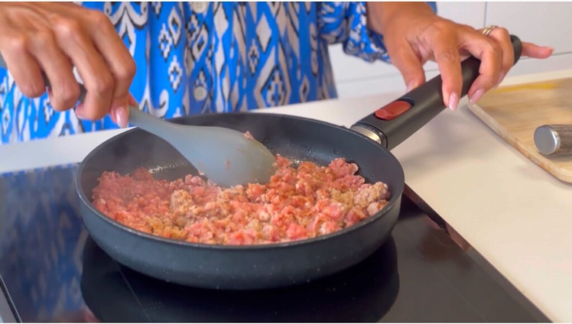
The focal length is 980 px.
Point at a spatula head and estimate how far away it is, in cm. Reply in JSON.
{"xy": [224, 155], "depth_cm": 86.1}
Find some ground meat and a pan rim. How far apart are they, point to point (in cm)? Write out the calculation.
Ground meat: at (243, 205), depth ≈ 81.2 cm
Pan rim: at (239, 247), depth ≈ 69.9 cm
Gap across the image ≈ 2.5 cm
Depth gap = 81.2 - 69.9 = 11.3 cm
Distance = √(gap across the image² + depth gap²) = √(2.5² + 11.3²) = 11.6 cm
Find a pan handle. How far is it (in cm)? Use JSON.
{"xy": [418, 106], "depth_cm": 92.0}
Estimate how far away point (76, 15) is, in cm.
82.0
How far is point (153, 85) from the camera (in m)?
1.139
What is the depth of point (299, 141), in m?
0.942
